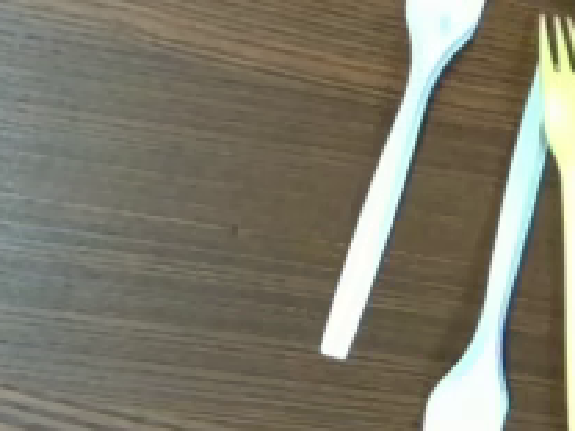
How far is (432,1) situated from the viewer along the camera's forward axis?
12.24 inches

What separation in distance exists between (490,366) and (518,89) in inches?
3.79

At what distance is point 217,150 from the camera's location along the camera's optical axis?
309 millimetres

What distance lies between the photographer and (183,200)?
0.307m

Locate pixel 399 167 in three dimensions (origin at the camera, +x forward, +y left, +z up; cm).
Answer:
(30.5, -3.9, 1.7)

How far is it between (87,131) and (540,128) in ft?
0.509

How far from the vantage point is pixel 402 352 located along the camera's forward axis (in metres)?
0.301

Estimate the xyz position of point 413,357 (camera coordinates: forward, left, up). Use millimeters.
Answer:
(300, -43, -48)

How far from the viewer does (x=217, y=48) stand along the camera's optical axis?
312 millimetres

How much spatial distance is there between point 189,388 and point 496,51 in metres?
0.156

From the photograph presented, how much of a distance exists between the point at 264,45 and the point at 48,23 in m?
0.074

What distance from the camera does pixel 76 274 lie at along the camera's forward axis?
1.003 feet

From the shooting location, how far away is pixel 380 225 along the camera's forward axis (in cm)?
30.4

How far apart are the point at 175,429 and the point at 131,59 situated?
125 mm

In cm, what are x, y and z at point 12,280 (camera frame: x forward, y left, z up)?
(30.6, 9.0, -2.1)

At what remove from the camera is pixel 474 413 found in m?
0.295

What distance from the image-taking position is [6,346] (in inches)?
11.95

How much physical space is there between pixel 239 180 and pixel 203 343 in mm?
56
